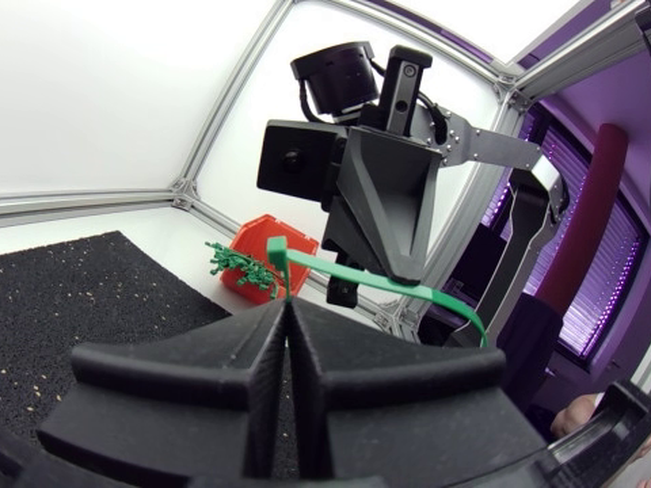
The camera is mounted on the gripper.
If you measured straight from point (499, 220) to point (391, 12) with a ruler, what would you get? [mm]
Best guess: 2239 millimeters.
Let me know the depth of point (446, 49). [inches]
About 26.5 inches from the camera.
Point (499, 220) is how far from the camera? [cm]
The camera is 240.1 centimeters from point (499, 220).
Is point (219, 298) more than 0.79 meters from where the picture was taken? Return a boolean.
false
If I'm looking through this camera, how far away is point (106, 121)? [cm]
About 43.3 centimeters.
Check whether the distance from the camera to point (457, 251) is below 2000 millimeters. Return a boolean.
true
